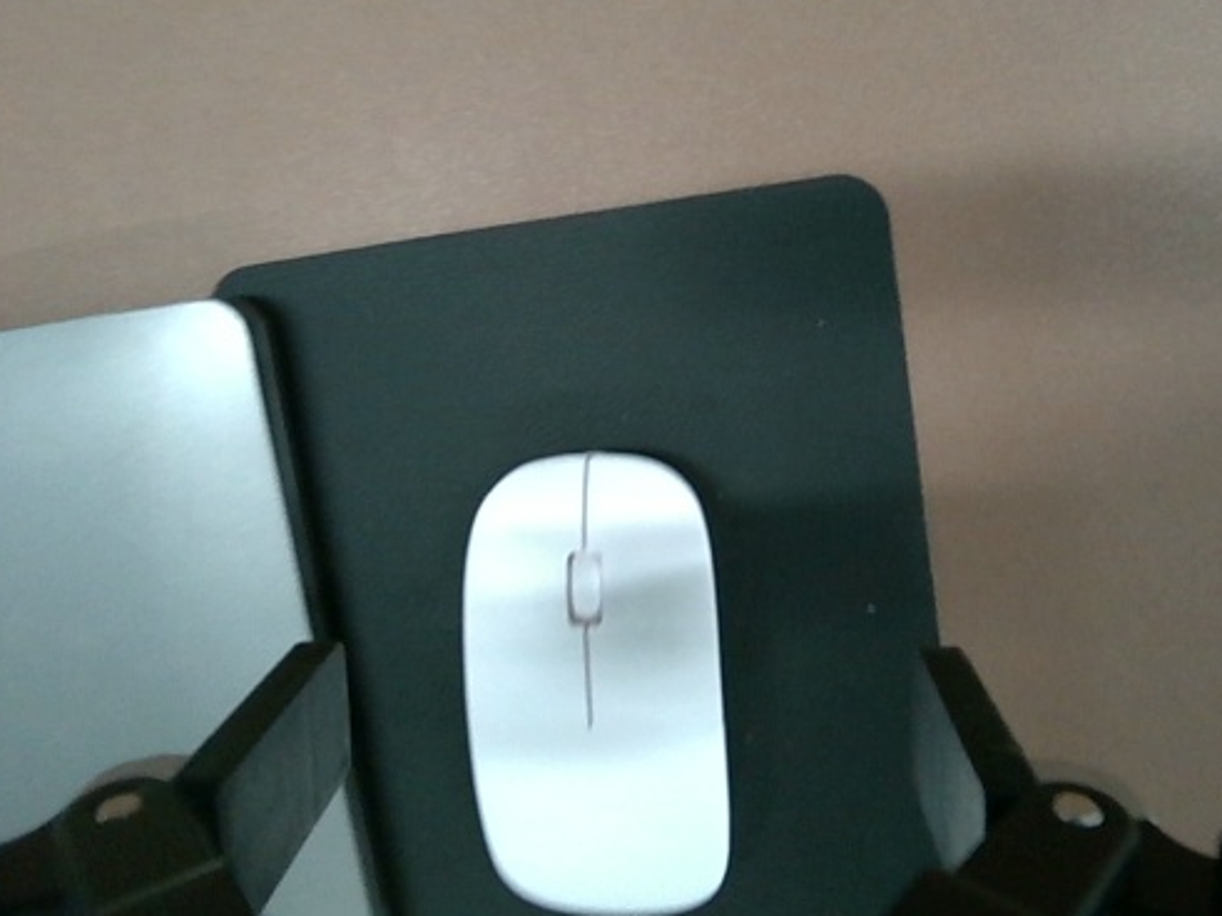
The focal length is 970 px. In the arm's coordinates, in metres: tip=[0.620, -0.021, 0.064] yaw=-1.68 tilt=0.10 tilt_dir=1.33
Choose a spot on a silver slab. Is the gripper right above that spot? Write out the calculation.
Silver slab: at (60, 523)
Going straight down, the gripper lands at: (666, 595)
Offset right in the image ≈ -0.146 m
Offset up in the image ≈ 0.014 m
Image right, in the arm's axes = (cos(yaw), sin(yaw)) = (cos(-1.68), sin(-1.68)) = (-0.109, -0.994)
Image up, in the arm's axes = (-sin(yaw), cos(yaw)) = (0.994, -0.109)
Move = offset right · image right + offset up · image up = -0.146 · (-0.109, -0.994) + 0.014 · (0.994, -0.109) = (0.030, 0.144) m
New position = tip + move = (0.620, -0.021) + (0.030, 0.144) = (0.650, 0.123) m
Length of the move = √(0.030² + 0.144²) = 0.147 m
Lined up (within 0.02 m)? 0.147 ≥ 0.02, so no
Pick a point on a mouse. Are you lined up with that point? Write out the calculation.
Mouse: at (596, 678)
Going straight down, the gripper lands at: (666, 595)
Offset right in the image ≈ -0.015 m
Offset up in the image ≈ -0.019 m
Image right, in the arm's axes = (cos(yaw), sin(yaw)) = (cos(-1.68), sin(-1.68)) = (-0.109, -0.994)
Image up, in the arm's axes = (-sin(yaw), cos(yaw)) = (0.994, -0.109)
Move = offset right · image right + offset up · image up = -0.015 · (-0.109, -0.994) + (-0.019) · (0.994, -0.109) = (-0.017, 0.017) m
New position = tip + move = (0.620, -0.021) + (-0.017, 0.017) = (0.603, -0.004) m
Length of the move = √((-0.017)² + 0.017²) = 0.024 m
Lined up (within 0.02 m)? 0.024 ≥ 0.02, so no
